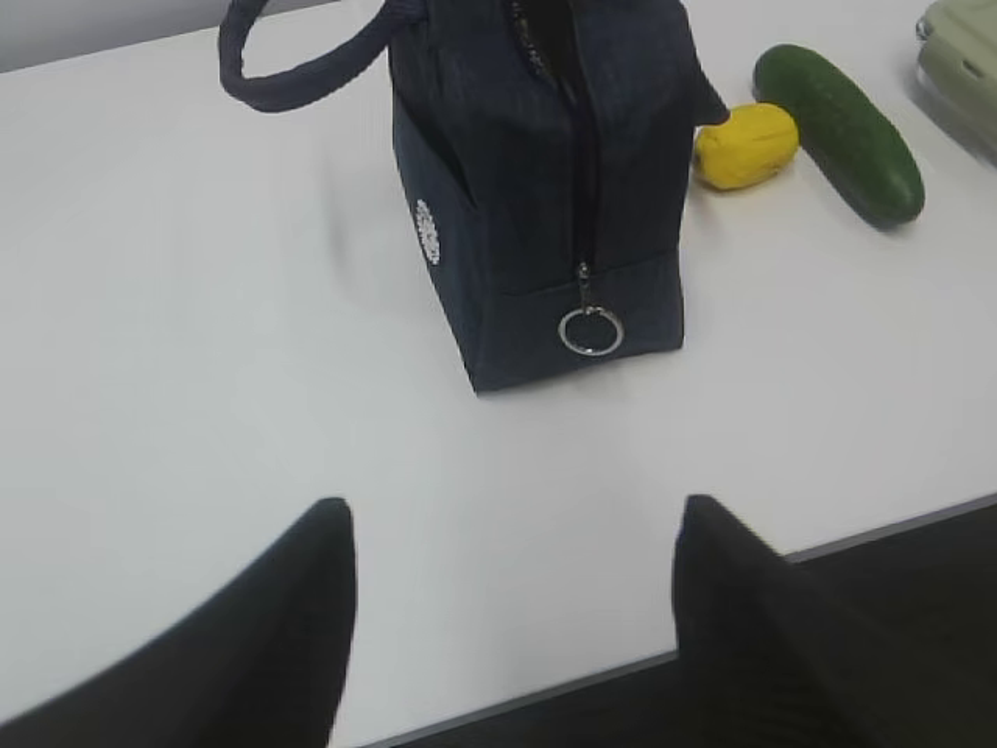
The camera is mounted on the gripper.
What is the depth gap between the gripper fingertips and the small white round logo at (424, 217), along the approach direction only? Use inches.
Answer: 12.4 inches
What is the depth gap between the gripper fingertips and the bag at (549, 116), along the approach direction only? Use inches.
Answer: 8.6 inches
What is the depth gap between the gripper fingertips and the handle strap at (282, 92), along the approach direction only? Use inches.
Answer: 9.9 inches
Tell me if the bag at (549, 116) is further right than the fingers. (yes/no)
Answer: yes
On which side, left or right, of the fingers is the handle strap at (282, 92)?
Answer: left
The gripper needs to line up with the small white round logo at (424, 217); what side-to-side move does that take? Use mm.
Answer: left: 45 millimetres
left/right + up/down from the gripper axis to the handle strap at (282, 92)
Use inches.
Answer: left: 3.9 inches / up: 2.2 inches
